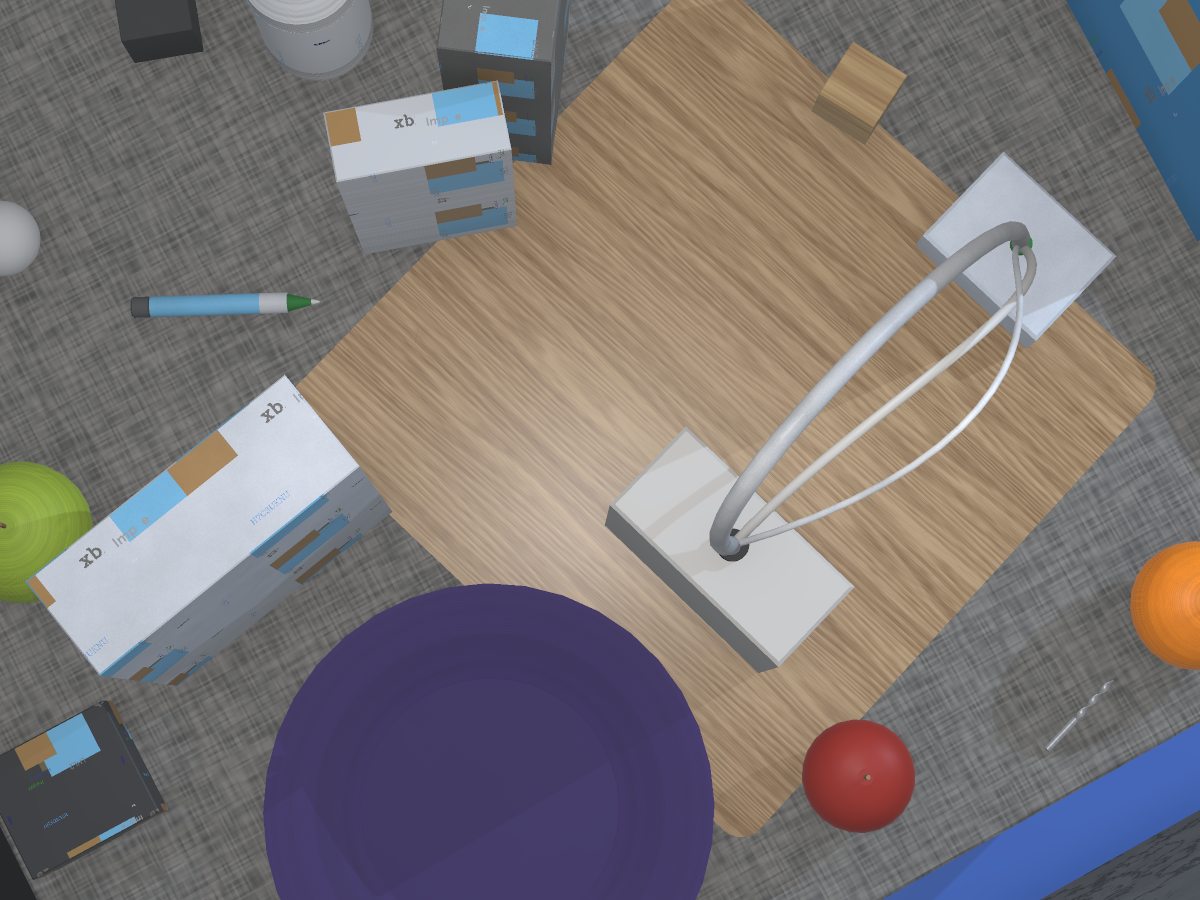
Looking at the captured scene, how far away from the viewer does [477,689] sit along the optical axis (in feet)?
4.14

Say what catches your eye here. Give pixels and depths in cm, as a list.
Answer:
- box (424, 166): 113.0 cm
- cube (858, 92): 127.7 cm

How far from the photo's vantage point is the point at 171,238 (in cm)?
129.6

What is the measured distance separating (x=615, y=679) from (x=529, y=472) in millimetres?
132

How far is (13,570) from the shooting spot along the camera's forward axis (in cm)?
120.1

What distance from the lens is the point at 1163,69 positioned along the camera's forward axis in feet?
4.06

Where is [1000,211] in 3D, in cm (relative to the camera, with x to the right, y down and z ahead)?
(23.5, -14.0, 127.9)

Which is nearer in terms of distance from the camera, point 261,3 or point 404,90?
point 261,3

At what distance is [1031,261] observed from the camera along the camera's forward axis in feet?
4.00

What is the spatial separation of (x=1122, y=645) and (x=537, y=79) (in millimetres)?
479

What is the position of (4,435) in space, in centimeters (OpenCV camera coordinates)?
(-35.0, -0.9, 127.9)

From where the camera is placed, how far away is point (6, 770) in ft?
4.01

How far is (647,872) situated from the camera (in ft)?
4.08

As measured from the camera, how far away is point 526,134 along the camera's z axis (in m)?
1.25

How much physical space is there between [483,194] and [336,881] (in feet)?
1.31

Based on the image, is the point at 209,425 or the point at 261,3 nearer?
the point at 261,3

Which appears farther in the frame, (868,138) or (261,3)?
(868,138)

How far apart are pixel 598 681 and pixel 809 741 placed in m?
0.13
